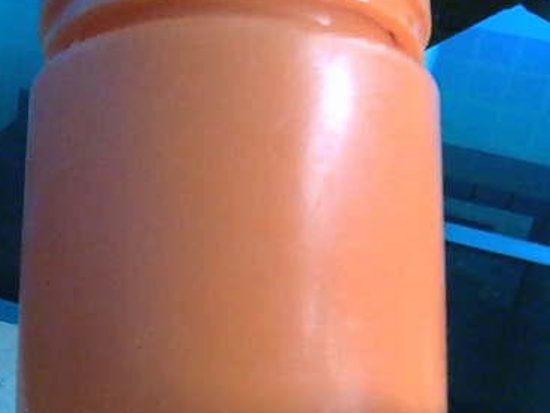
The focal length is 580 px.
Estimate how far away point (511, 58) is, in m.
0.547
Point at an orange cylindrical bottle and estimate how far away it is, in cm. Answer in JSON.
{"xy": [231, 404], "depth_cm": 5.0}
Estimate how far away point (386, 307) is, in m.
0.055
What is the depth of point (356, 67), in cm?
5.3
